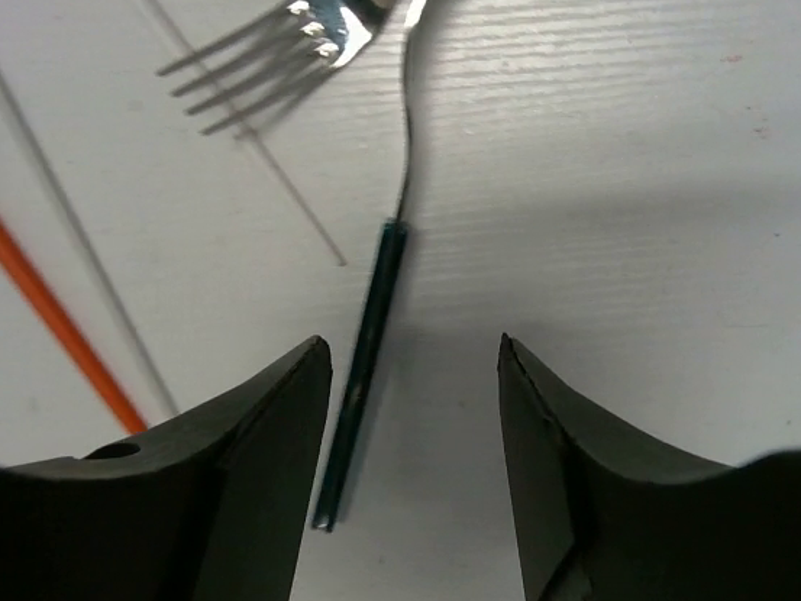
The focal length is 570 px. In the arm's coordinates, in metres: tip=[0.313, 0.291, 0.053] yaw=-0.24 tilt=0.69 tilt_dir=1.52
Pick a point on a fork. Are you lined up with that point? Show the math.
Fork: at (313, 34)
Where the gripper would land if it went straight down: (435, 316)
Gap right in the picture ≈ -0.036 m
Gap up in the picture ≈ 0.086 m
Picture right, in the arm's axes = (cos(yaw), sin(yaw)) = (cos(-0.24), sin(-0.24)) = (0.971, -0.238)
Picture up, in the arm's axes = (-sin(yaw), cos(yaw)) = (0.238, 0.971)
Move = gap right × picture right + gap up × picture up = -0.036 × (0.971, -0.238) + 0.086 × (0.238, 0.971) = (-0.014, 0.092) m
Goal = tip + move = (0.313, 0.291) + (-0.014, 0.092) = (0.299, 0.383) m
Distance to move = √((-0.014)² + 0.092²) = 0.093 m
Lined up (within 0.02 m)? 0.093 ≥ 0.02, so no
